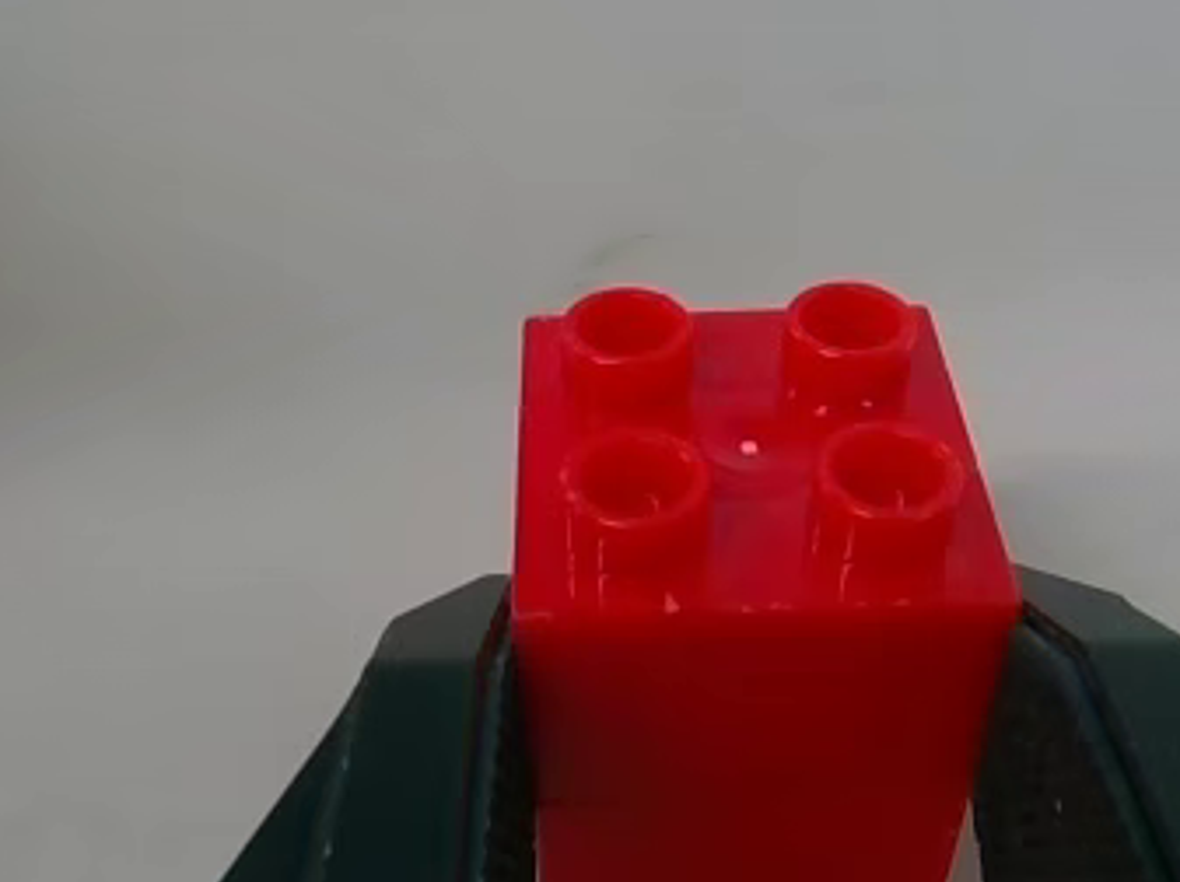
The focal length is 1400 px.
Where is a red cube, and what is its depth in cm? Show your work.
Location: (754, 638)
Opposite edges: (516, 615), (1016, 606)
Span in the image = √((1016 - 516)² + (615 - 606)²) = 500 px
Real span ≈ 2.9 cm
Depth = focal length × real span / span in the image = 1400 × 2.9 / 500 = 8.1 cm
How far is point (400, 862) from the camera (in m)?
0.064
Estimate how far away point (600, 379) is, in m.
0.090
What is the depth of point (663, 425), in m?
0.092
